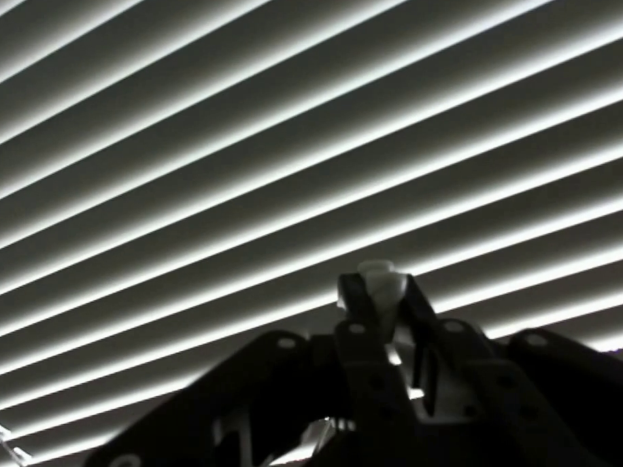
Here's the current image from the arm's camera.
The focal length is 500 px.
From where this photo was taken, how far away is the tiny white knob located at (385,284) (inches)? Maybe 6.2 inches.
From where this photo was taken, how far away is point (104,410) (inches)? Maybe 17.2 inches.
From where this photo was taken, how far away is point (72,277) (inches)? Maybe 15.5 inches.
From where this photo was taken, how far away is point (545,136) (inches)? Maybe 12.1 inches.
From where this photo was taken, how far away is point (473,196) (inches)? Maybe 12.9 inches.
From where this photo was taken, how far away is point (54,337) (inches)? Maybe 16.4 inches.
